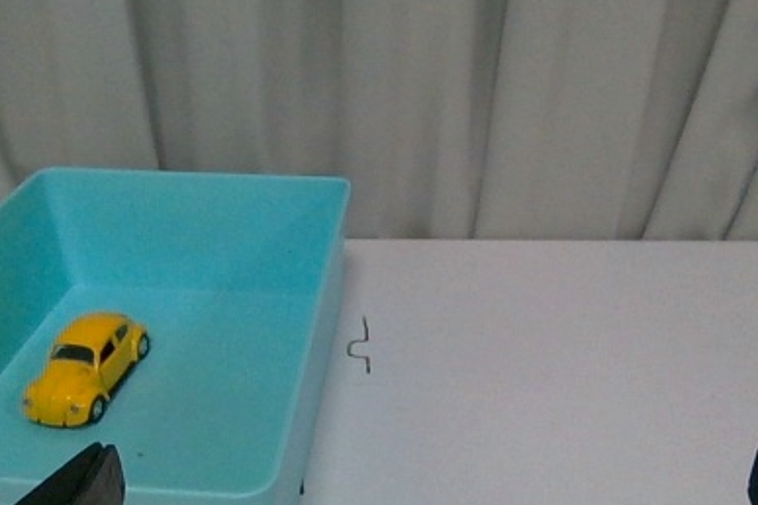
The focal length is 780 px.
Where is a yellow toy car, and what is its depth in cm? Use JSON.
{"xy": [100, 347], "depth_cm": 48.3}
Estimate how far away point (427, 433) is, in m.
0.48
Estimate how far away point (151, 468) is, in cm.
45.0
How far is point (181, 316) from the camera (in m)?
0.59
